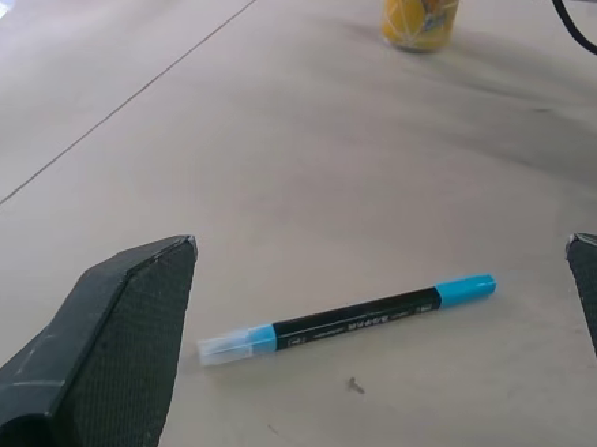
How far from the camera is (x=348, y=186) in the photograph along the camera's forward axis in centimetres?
31.2

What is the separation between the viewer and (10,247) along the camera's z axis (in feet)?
0.866

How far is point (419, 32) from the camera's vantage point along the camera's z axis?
1.398ft

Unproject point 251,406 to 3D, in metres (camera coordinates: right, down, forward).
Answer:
(-0.018, 0.071, 0.209)

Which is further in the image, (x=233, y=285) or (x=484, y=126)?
(x=484, y=126)

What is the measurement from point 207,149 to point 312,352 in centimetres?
15.5

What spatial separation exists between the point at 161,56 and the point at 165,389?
37.3cm

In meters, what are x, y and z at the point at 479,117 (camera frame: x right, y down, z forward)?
(0.130, -0.076, 0.379)

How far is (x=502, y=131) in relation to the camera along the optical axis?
368mm

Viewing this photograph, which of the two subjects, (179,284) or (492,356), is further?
(492,356)

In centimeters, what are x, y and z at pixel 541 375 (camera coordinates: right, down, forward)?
(10.5, 6.6, 22.4)

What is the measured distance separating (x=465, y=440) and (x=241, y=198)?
167mm

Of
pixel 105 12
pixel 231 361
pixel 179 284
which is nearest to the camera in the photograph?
pixel 179 284

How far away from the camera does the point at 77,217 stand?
281 mm

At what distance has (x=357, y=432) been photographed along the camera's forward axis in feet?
0.664

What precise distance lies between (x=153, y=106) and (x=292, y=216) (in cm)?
13.8

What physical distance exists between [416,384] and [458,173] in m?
0.155

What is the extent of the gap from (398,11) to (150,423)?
1.340 ft

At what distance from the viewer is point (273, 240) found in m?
0.275

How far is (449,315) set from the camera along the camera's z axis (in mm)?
247

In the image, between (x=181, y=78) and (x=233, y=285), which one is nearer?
(x=233, y=285)

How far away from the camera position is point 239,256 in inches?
10.48

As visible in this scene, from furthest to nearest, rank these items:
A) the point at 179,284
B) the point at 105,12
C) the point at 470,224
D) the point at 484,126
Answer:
the point at 105,12
the point at 484,126
the point at 470,224
the point at 179,284
